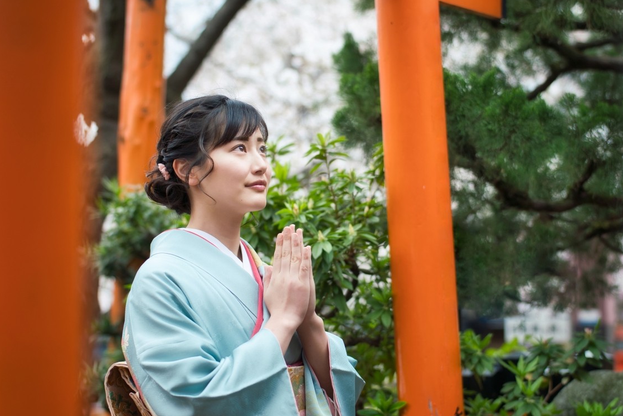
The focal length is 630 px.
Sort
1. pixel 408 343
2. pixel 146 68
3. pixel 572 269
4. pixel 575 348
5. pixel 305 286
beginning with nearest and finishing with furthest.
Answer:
pixel 305 286, pixel 408 343, pixel 575 348, pixel 572 269, pixel 146 68

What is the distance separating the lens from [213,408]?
1.48 m

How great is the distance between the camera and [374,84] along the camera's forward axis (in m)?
3.36

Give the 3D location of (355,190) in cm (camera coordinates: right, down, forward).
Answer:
(23, -9, 328)

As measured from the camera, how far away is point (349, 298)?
306cm

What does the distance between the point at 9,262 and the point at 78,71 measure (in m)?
0.28

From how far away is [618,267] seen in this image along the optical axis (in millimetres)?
3908

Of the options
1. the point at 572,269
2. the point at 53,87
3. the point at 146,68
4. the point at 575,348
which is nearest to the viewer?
the point at 53,87

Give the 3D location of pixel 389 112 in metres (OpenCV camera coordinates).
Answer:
(0.33, -0.41, 2.70)

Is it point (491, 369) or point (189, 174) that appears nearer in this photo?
point (189, 174)

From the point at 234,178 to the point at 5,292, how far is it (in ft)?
3.06

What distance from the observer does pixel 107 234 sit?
4.19 meters

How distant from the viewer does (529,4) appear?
3359 mm

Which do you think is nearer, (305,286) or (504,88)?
(305,286)

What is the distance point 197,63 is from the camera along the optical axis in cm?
649

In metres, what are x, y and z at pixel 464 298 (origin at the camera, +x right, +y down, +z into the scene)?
(0.82, 0.48, 3.38)

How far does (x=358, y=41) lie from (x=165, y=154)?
259 cm

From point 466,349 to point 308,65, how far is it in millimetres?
8154

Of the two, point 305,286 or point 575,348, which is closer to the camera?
point 305,286

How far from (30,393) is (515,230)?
122 inches

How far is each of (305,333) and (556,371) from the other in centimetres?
194

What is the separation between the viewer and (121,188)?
14.3 feet

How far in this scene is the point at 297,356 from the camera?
181 centimetres
